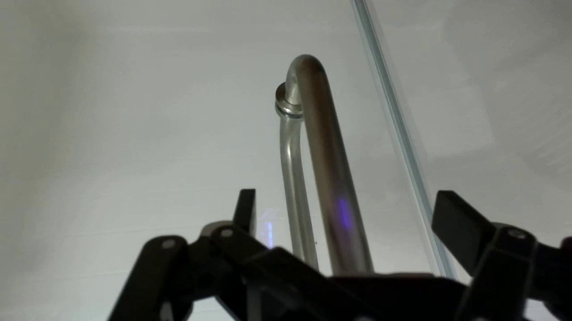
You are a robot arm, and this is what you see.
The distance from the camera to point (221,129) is 84.7 centimeters.
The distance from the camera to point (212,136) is 83.9 centimeters.
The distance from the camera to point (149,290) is 8.7 centimeters.
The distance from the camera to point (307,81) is 18.9 centimeters.
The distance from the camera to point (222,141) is 83.5 centimeters.
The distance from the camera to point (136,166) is 80.1 centimeters.
